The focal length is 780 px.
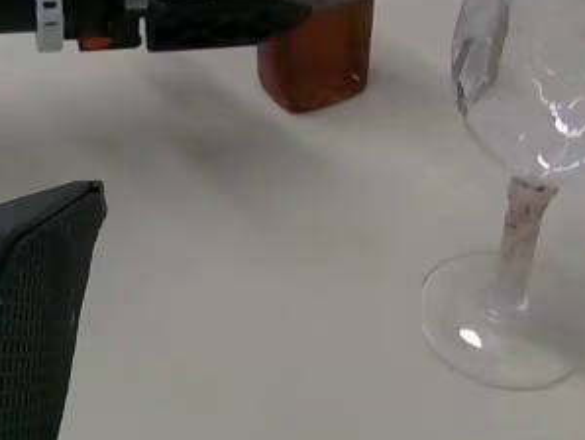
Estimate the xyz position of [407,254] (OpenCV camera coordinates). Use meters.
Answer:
(0.052, 0.015, 0.355)

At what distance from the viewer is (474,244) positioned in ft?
1.174

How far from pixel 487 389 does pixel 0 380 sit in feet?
0.856

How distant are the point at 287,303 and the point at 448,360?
71 mm

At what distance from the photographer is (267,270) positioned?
35.2cm

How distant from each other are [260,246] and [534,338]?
0.126 m

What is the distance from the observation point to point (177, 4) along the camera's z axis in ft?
1.102

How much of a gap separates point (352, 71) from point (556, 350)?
0.574 ft

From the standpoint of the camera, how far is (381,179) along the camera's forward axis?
1.285ft

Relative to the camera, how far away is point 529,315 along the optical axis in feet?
1.072

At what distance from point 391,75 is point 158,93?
13.7 cm

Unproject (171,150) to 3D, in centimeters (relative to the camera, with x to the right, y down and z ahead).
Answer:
(-6.4, -3.7, 40.9)

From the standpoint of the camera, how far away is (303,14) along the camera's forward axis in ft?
1.184

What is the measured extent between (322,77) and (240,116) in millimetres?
54

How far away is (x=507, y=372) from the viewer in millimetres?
308

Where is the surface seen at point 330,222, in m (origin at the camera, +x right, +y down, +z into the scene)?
(0.018, 0.001, 0.372)

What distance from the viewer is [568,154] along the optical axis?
0.216 m

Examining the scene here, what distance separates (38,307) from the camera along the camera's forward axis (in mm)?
79
